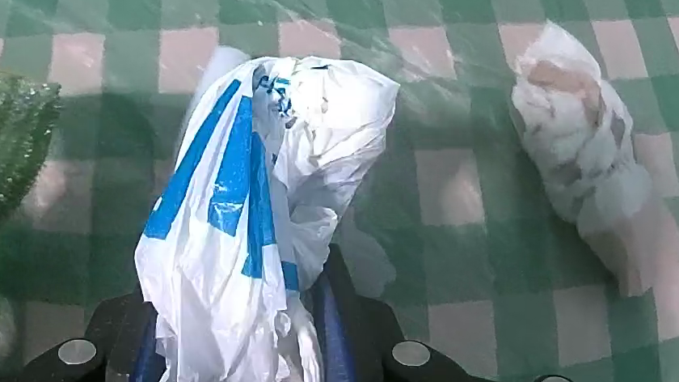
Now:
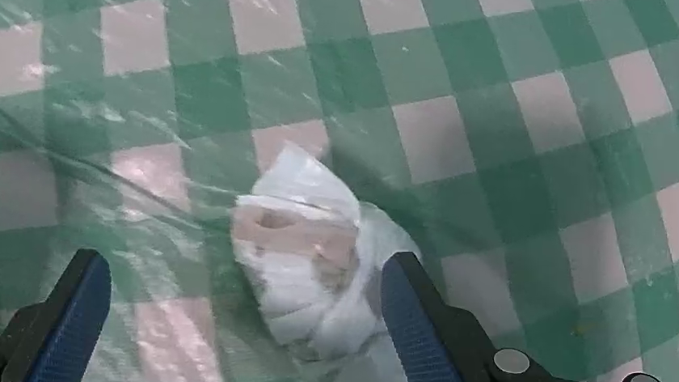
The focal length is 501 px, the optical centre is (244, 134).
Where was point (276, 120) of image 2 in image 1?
[514, 19]
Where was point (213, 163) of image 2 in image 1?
[472, 44]
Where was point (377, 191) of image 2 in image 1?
hidden
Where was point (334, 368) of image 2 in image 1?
[589, 187]
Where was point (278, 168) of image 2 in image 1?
[544, 39]
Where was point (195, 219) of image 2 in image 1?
[461, 86]
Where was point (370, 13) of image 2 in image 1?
out of view
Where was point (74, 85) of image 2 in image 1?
out of view
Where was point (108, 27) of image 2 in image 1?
out of view
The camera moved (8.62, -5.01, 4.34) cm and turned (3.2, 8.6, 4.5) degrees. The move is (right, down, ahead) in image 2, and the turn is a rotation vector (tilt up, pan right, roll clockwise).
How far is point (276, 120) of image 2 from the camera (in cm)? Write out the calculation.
Same point in image 1: (514, 19)
Lens distortion: too large to triangulate
Depth by eye ≈ 20.4 cm
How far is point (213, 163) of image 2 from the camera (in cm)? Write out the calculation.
Same point in image 1: (472, 44)
Lens distortion: too large to triangulate
Depth by eye ≈ 19.9 cm
